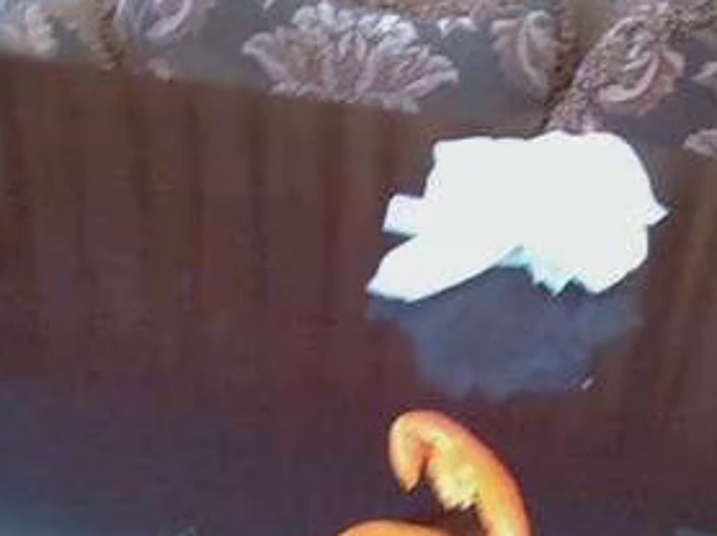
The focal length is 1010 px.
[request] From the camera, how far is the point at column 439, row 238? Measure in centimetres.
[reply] 39.5 centimetres
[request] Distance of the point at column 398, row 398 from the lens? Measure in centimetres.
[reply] 33.5 centimetres
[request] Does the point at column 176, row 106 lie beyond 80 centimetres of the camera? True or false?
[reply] false
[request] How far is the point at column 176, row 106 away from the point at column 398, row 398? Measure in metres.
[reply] 0.278 metres
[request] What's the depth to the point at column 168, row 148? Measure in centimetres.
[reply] 50.5 centimetres
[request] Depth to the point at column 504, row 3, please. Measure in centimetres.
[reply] 153.9 centimetres
